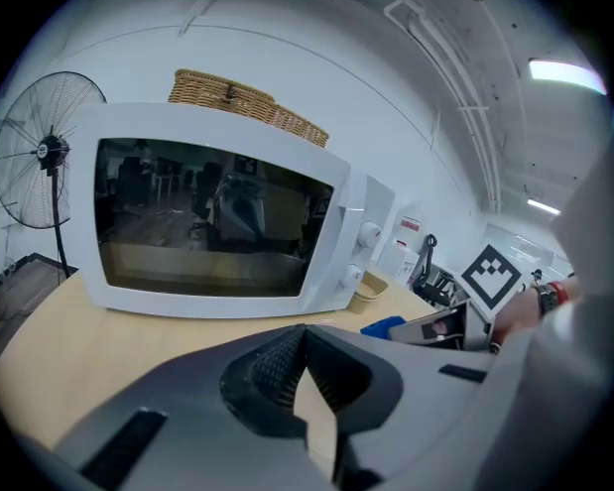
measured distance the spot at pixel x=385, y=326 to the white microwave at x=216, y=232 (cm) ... 26.6
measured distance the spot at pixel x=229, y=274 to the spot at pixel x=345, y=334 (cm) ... 14.6
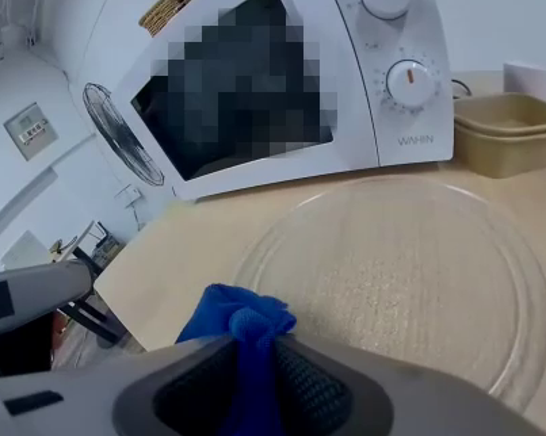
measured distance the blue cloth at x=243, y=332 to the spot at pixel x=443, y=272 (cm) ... 13.8
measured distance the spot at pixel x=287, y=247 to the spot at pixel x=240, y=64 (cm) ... 20.2
